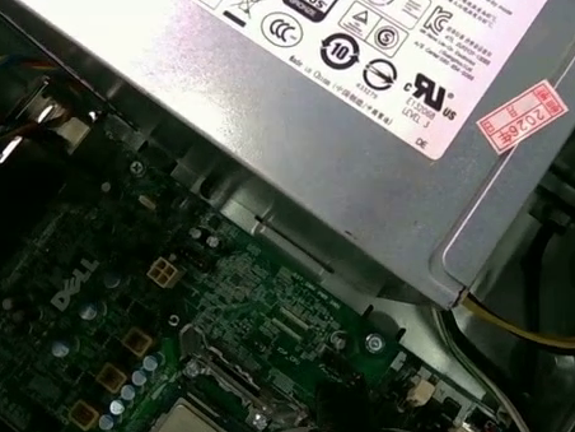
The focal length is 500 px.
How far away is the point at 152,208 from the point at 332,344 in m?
0.101

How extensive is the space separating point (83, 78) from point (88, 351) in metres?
0.117

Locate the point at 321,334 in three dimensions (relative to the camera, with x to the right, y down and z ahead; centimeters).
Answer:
(1.5, 5.2, 22.0)

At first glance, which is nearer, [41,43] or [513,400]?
[41,43]

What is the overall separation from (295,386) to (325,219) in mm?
152

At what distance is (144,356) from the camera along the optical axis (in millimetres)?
222

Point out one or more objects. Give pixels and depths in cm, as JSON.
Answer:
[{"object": "power supply", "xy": [326, 32], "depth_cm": 8.9}]

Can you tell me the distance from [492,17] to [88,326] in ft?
0.673

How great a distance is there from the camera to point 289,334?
0.726 feet

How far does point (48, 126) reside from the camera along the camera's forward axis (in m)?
0.204

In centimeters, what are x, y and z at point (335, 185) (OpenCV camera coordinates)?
(0.8, -0.5, 8.5)

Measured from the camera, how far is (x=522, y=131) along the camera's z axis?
0.084 metres

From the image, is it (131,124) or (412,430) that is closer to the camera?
(412,430)

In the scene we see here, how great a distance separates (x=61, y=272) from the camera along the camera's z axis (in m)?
0.232

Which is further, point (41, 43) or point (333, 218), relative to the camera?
point (41, 43)

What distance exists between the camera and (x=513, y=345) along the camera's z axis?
224 mm

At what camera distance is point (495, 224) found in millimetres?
82

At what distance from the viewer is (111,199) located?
23.4cm
